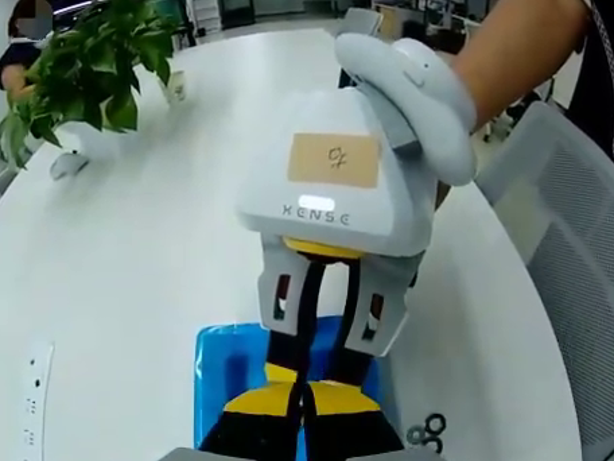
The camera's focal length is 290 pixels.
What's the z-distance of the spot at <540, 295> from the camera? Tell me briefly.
Somewhere near 28.3 cm.
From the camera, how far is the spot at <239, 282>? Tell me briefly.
Looks like 26.9 cm.
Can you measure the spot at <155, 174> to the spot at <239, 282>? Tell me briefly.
approx 26.5 cm
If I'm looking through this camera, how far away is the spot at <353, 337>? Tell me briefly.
14.2 cm, roughly.
